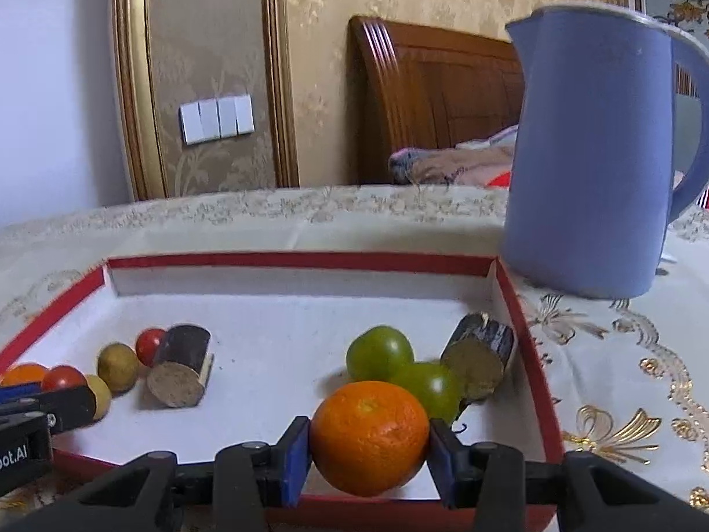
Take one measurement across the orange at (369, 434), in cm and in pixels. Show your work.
Physical size ≈ 3.6 cm
Edge pixels: (369, 381), (369, 496)
Size in the image = 496 − 381 = 115 px
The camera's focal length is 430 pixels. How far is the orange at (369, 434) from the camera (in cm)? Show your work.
Depth = focal length × physical size ÷ size in the image = 430 × 3.6 ÷ 115 = 13.5 cm
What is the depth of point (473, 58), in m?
1.262
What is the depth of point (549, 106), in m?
0.283
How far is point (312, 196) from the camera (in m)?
0.557
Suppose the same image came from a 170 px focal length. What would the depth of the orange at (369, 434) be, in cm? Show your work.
Depth = focal length × physical size ÷ size in the image = 170 × 3.6 ÷ 115 = 5.3 cm
